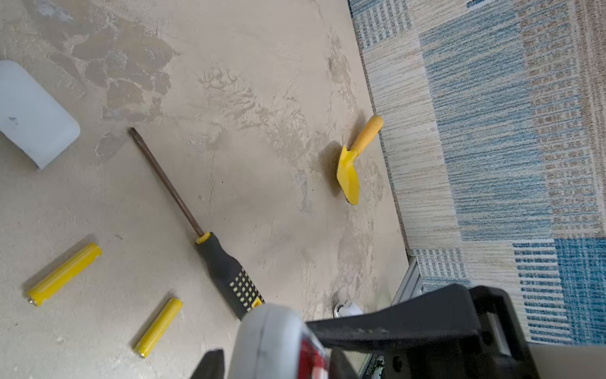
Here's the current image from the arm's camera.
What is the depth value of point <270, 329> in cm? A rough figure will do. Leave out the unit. 8
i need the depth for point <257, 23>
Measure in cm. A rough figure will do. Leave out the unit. 38
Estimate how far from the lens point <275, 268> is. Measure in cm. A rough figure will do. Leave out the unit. 34
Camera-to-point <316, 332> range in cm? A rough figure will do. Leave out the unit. 13
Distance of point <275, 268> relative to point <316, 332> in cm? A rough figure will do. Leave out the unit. 22
